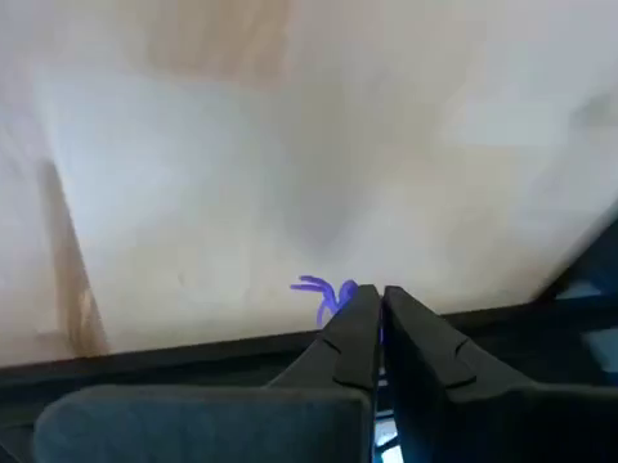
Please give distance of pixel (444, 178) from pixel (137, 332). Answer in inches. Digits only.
4.2
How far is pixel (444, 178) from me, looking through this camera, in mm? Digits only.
116
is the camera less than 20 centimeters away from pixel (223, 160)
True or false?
true
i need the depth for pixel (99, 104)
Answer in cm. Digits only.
8.0
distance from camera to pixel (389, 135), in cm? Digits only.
10.0
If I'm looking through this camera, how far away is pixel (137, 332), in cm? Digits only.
13.7
